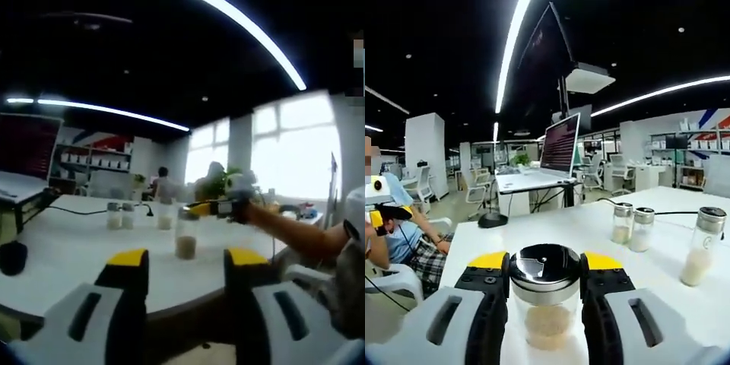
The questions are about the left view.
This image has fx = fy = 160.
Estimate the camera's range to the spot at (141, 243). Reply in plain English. The distance between the camera and the spot at (141, 243) comes out to 42.1 centimetres.
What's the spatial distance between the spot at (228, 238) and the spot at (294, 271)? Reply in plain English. The spot at (294, 271) lies at a distance from the spot at (228, 238) of about 27.7 centimetres.
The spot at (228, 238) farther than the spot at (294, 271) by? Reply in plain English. The camera's distance to the spot at (228, 238) is greater than its distance to the spot at (294, 271) by 18.6 centimetres.
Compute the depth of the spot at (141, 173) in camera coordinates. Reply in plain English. Looking through the camera, the spot at (141, 173) is about 534.5 centimetres away.
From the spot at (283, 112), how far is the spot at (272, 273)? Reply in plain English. The real-world distance between the spot at (283, 112) and the spot at (272, 273) is approximately 314.6 centimetres.
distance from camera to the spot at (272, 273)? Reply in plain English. In camera coordinates, the spot at (272, 273) has a depth of 6.7 centimetres.
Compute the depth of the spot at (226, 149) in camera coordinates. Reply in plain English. The spot at (226, 149) is at a depth of 354.1 centimetres.
